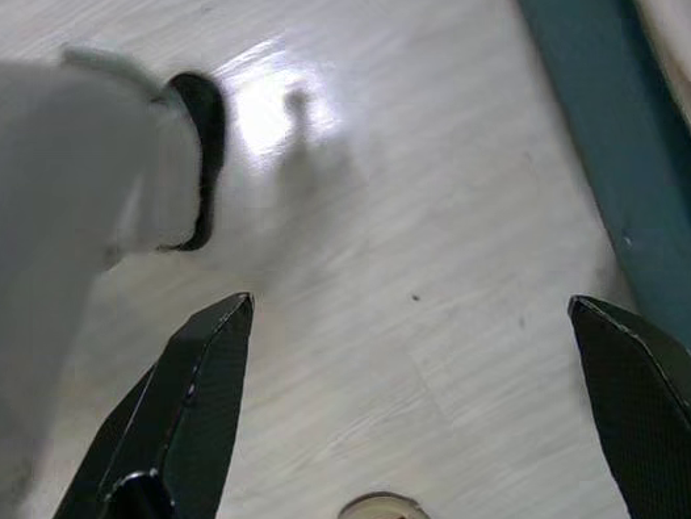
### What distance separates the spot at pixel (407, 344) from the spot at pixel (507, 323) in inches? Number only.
5.1

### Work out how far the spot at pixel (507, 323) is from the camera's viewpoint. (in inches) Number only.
26.0

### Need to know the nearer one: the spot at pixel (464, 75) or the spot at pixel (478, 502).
spot at pixel (464, 75)

